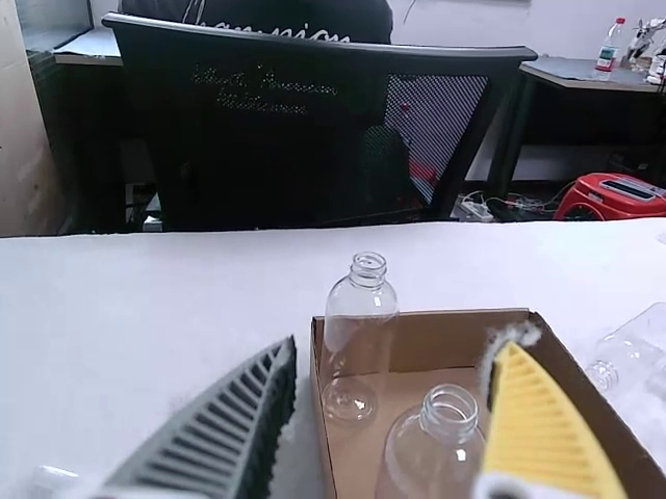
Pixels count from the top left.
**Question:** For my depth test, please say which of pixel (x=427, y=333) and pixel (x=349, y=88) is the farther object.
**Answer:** The farther one is pixel (x=349, y=88).

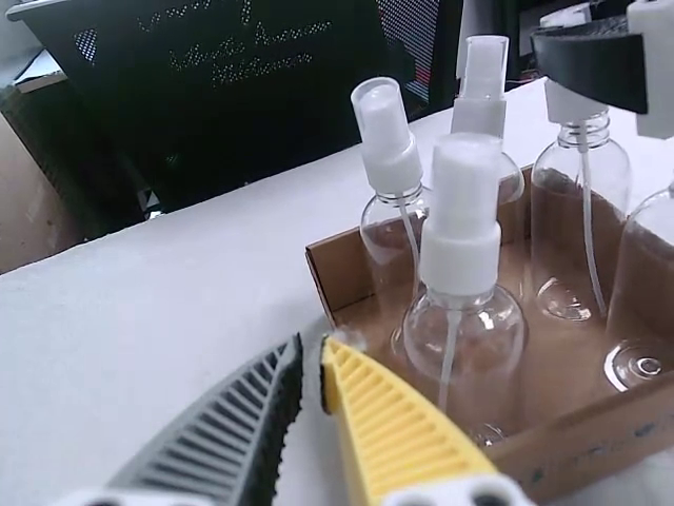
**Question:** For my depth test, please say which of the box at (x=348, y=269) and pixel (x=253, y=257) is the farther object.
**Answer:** The farther one is pixel (x=253, y=257).

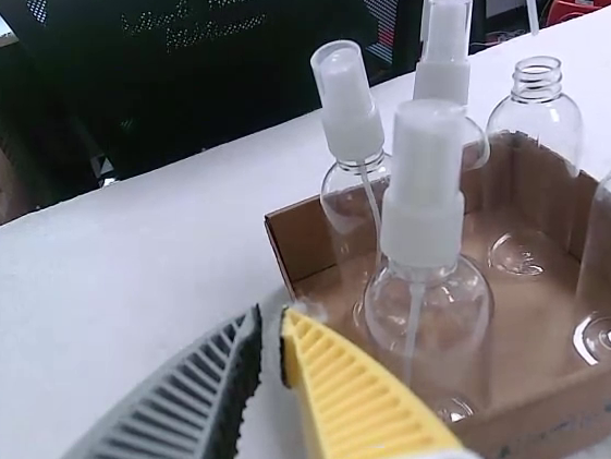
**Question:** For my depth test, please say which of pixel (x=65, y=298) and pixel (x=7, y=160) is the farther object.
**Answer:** The farther one is pixel (x=7, y=160).

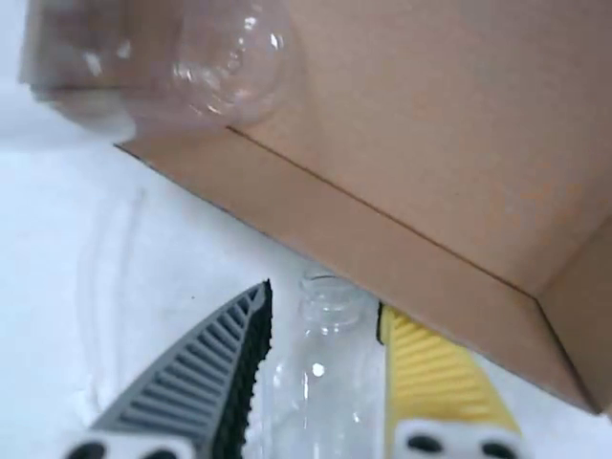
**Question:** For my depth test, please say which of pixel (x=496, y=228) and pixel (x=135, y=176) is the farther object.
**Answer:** The farther one is pixel (x=135, y=176).

